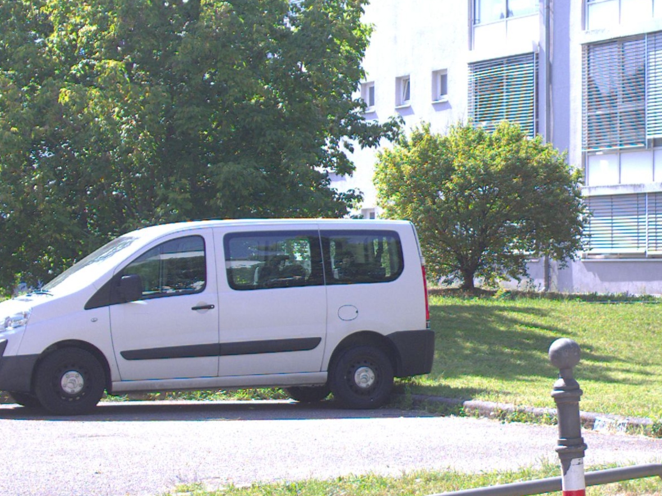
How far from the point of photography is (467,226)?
34154 millimetres

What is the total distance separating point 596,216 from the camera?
34563mm

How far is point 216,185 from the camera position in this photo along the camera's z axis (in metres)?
29.1

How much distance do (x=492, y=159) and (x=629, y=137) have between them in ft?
16.3

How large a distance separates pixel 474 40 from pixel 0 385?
1046 inches

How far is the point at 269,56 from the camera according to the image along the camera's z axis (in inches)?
1146

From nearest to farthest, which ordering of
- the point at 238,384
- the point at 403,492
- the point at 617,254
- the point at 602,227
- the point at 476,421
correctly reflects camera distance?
the point at 403,492, the point at 476,421, the point at 238,384, the point at 602,227, the point at 617,254

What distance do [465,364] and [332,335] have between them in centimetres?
458

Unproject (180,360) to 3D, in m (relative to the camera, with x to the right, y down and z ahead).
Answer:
(-1.46, 1.08, 18.67)

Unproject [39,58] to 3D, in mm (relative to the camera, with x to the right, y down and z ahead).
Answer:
(-4067, -2640, 27006)

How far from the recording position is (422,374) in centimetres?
1958

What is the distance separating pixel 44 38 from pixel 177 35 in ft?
6.88

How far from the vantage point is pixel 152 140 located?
26811mm

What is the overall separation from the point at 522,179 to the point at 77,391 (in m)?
17.1

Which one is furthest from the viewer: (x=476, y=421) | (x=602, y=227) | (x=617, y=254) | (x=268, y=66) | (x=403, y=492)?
(x=617, y=254)

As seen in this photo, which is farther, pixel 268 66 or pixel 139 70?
pixel 268 66

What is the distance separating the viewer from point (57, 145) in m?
29.2

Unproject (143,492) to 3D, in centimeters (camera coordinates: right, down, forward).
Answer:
(-111, 144, 1147)

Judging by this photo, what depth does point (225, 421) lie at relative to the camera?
1759 centimetres

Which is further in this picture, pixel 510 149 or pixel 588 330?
pixel 510 149

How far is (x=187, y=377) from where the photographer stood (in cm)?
1874

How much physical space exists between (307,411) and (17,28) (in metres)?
14.2
